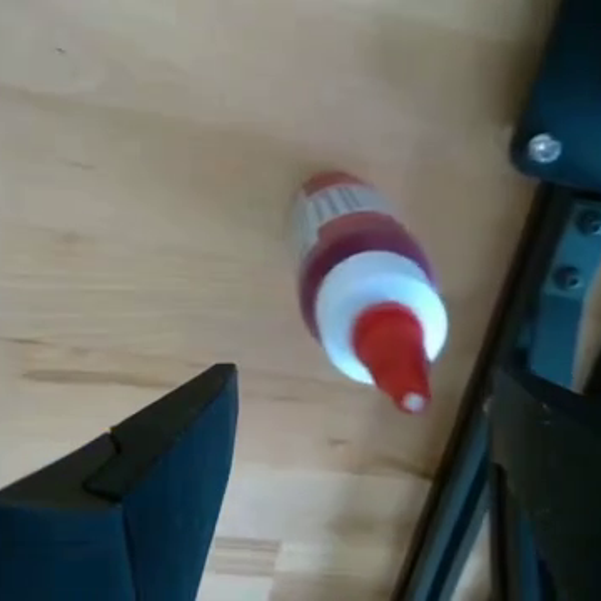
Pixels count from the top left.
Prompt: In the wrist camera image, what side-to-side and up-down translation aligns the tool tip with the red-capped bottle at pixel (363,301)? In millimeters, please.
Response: left 2; up 16

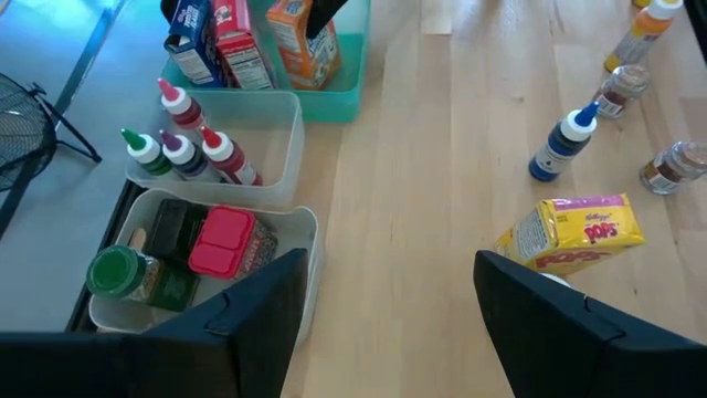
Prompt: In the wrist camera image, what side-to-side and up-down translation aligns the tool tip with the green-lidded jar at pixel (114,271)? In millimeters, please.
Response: left 216; down 101

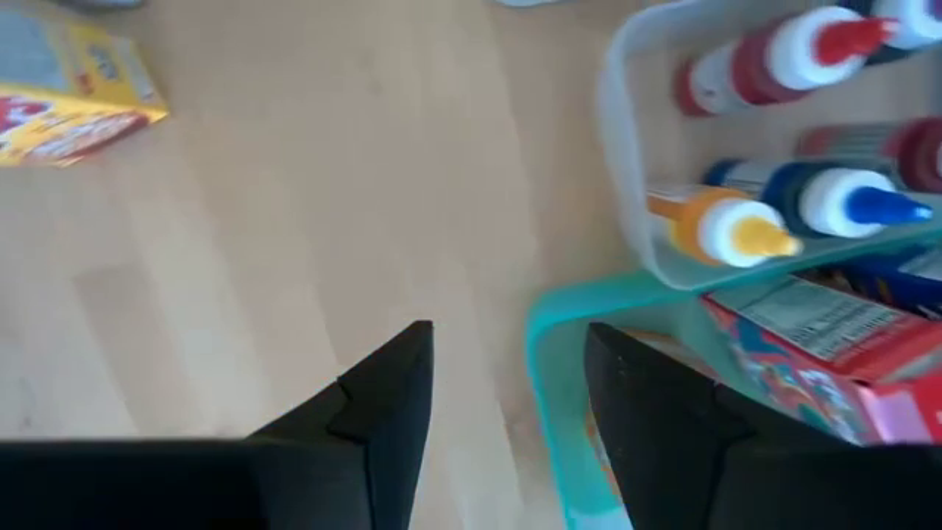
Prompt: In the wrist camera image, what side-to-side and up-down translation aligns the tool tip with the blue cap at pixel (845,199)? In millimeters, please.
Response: right 139; up 13

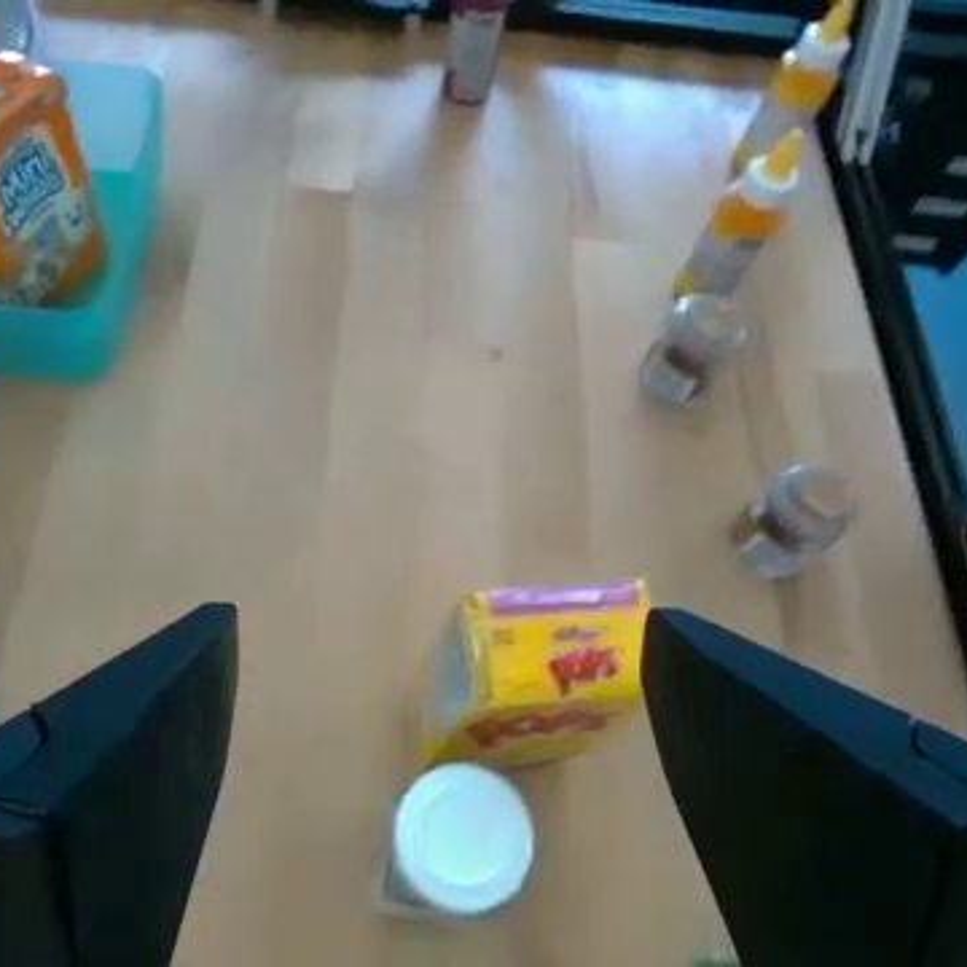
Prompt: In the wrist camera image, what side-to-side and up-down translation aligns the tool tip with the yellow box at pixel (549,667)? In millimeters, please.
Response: right 52; down 96

